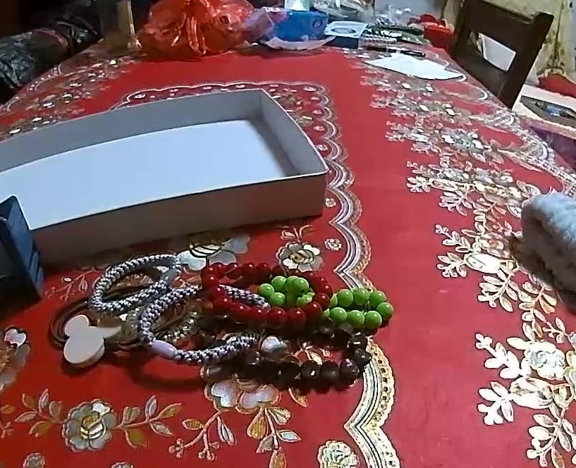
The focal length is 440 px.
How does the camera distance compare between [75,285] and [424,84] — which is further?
[424,84]

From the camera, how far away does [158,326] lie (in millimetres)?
209

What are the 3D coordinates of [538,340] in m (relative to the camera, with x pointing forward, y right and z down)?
(0.221, 0.149, 0.053)

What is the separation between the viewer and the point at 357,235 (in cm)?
29.2

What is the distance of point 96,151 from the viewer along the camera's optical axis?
0.412 m

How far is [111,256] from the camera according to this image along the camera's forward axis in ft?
0.896

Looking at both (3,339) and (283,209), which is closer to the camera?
(3,339)

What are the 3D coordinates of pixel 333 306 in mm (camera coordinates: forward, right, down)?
(225, 24, 37)

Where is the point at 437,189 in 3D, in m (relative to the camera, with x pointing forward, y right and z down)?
(0.352, 0.124, -0.042)

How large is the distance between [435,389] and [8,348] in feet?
0.773

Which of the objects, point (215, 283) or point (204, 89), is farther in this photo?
point (204, 89)

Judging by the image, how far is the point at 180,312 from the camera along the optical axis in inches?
8.76

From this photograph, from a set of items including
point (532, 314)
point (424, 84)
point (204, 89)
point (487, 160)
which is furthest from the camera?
point (424, 84)

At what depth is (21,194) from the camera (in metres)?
0.354

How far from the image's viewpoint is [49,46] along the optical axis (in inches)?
37.99

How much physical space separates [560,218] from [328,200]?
0.563 ft

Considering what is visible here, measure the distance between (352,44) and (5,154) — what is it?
679 millimetres

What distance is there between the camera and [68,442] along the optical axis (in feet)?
0.535

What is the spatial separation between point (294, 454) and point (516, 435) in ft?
0.356

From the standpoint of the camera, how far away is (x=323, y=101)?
0.524 meters

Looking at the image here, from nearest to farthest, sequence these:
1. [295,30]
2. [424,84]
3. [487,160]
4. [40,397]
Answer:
[40,397], [487,160], [424,84], [295,30]

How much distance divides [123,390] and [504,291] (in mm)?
232

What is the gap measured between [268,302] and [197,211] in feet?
0.280
